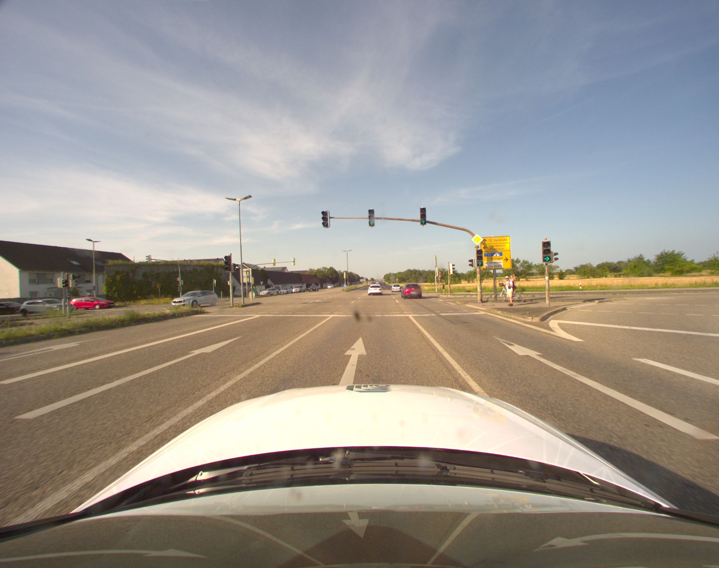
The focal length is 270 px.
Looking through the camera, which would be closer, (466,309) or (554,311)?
(554,311)

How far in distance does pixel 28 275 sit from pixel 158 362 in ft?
181

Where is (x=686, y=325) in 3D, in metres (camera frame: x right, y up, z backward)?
(10.86, -1.44, -9.07)

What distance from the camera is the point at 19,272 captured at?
37.7 meters

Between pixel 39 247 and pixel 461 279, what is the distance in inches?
3486

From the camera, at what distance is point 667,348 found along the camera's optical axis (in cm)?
610

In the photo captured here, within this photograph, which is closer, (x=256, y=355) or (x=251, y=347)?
(x=256, y=355)

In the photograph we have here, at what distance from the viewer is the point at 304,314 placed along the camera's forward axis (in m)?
14.3

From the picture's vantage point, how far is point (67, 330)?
8.77 m

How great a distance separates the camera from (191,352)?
6.29 meters

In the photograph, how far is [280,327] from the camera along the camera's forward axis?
9938mm

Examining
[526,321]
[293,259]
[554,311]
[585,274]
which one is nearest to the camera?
[526,321]

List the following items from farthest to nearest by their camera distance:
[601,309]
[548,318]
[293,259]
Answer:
[293,259]
[601,309]
[548,318]

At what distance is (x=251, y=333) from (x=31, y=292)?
53845 millimetres

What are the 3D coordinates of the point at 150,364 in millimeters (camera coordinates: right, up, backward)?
(-4204, -1595, -5282)

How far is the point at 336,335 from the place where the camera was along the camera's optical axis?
834cm

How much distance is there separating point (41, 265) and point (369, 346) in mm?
59990

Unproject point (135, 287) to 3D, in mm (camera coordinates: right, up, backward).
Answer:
(-36843, -778, -43287)

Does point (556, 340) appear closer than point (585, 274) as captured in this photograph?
Yes

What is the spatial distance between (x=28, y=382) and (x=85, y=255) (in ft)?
214

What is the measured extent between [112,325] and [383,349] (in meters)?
10.6

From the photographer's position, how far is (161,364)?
5.26 metres

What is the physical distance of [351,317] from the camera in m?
12.8
